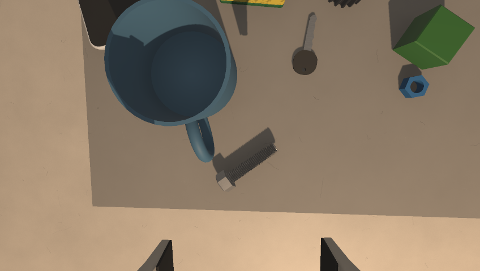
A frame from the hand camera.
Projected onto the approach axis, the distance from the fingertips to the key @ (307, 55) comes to 12.8 centimeters.
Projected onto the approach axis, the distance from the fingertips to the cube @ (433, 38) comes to 9.4 centimeters.
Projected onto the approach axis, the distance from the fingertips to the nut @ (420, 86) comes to 12.3 centimeters.
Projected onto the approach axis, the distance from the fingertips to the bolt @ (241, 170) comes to 11.6 centimeters.
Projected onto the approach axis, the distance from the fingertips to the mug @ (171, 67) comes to 13.1 centimeters.
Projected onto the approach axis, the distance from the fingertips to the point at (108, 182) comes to 13.5 centimeters.
